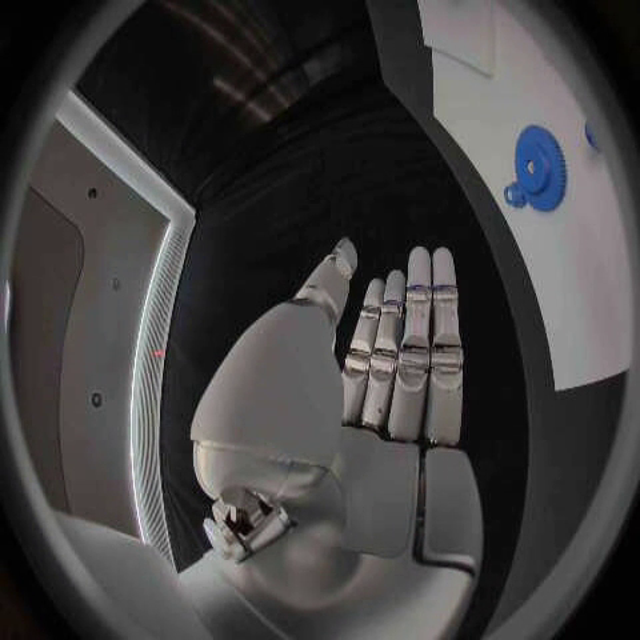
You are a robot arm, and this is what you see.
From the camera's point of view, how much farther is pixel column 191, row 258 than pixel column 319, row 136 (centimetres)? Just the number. 24.7
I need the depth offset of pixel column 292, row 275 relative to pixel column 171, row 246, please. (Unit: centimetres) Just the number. -40.2
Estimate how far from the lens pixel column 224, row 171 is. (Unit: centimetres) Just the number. 125.8
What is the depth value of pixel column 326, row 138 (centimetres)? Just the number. 93.7
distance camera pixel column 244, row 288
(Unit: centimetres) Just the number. 86.8
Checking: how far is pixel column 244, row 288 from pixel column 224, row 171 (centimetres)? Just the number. 111.7
